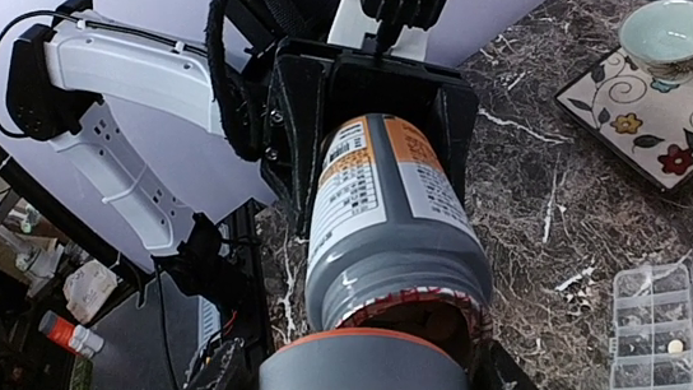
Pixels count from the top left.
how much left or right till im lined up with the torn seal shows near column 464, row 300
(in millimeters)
24 mm right, approximately.
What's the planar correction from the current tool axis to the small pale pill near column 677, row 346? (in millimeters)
It's 238 mm right and 154 mm down.
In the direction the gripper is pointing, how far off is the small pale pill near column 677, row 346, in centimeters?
Around 9.2 cm forward.
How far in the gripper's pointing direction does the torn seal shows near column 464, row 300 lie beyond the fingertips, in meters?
Approximately 0.008 m.
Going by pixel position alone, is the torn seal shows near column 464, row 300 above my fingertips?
Yes.
